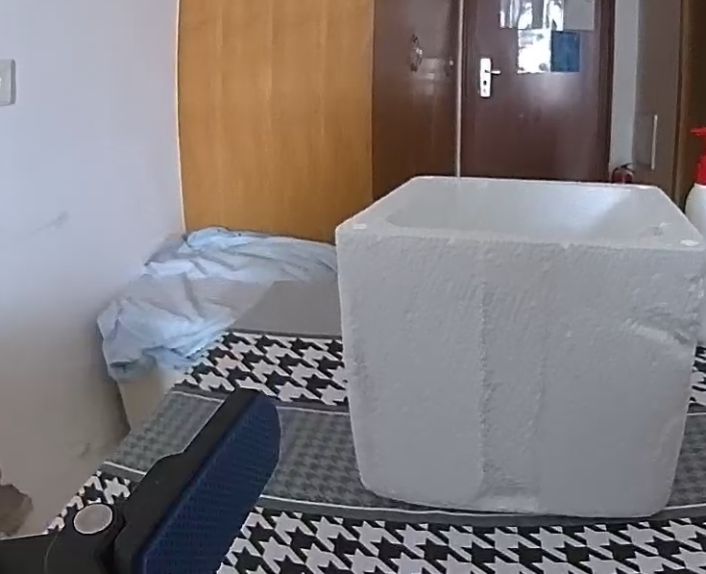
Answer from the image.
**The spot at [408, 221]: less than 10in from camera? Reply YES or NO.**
NO

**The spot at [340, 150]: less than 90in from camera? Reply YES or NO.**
YES

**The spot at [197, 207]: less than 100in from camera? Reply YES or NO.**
YES

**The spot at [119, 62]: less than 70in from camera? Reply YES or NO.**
YES

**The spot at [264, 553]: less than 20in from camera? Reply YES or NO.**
YES

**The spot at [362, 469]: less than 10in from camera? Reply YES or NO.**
NO

